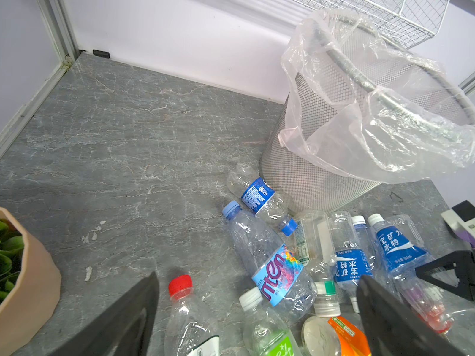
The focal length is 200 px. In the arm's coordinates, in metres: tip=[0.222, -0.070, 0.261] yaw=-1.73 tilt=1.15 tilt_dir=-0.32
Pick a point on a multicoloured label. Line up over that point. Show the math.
Multicoloured label: at (275, 277)
Where the gripper would land: (195, 322)
Offset right in the image ≈ 0.109 m
Offset up in the image ≈ 0.053 m
Image right, in the arm's axes = (cos(yaw), sin(yaw)) = (cos(-1.73), sin(-1.73)) = (-0.159, -0.987)
Image up, in the arm's axes = (-sin(yaw), cos(yaw)) = (0.987, -0.159)
Move = offset right × image right + offset up × image up = 0.109 × (-0.159, -0.987) + 0.053 × (0.987, -0.159) = (0.035, -0.116) m
New position = tip + move = (0.222, -0.070) + (0.035, -0.116) = (0.257, -0.186) m
Length of the move = √(0.035² + (-0.116)²) = 0.121 m
Lined up to begin with (within 0.02 m)? 0.121 ≥ 0.02, so no
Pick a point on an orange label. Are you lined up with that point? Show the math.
Orange label: at (350, 334)
Where the gripper would land: (195, 322)
Offset right in the image ≈ 0.227 m
Offset up in the image ≈ -0.012 m
Image right, in the arm's axes = (cos(yaw), sin(yaw)) = (cos(-1.73), sin(-1.73)) = (-0.159, -0.987)
Image up, in the arm's axes = (-sin(yaw), cos(yaw)) = (0.987, -0.159)
Move = offset right × image right + offset up × image up = 0.227 × (-0.159, -0.987) + (-0.012) × (0.987, -0.159) = (-0.048, -0.222) m
New position = tip + move = (0.222, -0.070) + (-0.048, -0.222) = (0.174, -0.292) m
Length of the move = √((-0.048)² + (-0.222)²) = 0.227 m
Lined up (within 0.02 m)? 0.227 ≥ 0.02, so no
